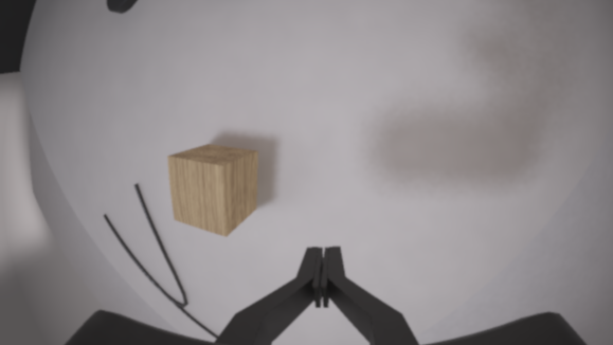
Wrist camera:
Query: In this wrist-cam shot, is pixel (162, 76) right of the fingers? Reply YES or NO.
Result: NO
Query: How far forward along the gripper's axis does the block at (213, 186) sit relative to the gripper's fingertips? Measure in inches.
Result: 2.2 inches
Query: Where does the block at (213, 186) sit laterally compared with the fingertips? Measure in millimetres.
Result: left 87 millimetres
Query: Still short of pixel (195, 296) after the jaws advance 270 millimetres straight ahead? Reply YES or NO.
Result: NO
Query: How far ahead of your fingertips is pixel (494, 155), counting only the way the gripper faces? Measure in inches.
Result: 3.2 inches
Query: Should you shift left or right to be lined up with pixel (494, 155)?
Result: right
